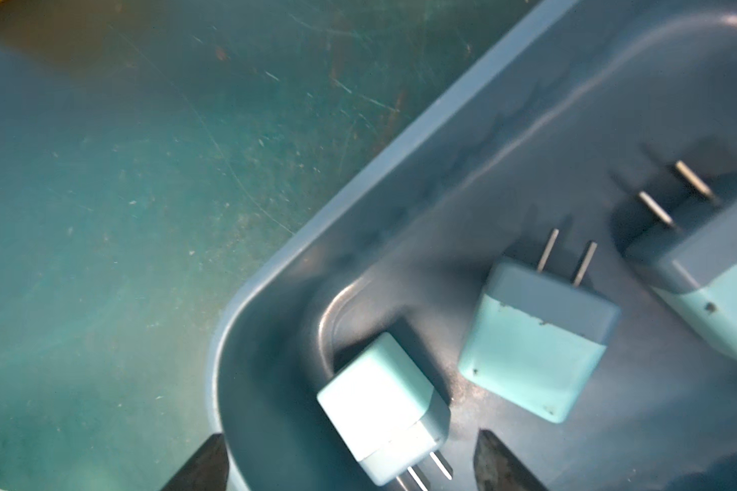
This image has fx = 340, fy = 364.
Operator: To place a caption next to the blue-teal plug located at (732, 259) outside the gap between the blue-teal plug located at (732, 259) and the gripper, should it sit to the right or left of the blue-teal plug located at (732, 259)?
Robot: Right.
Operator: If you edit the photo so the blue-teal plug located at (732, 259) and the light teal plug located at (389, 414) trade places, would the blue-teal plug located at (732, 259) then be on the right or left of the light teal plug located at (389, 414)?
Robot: Left.
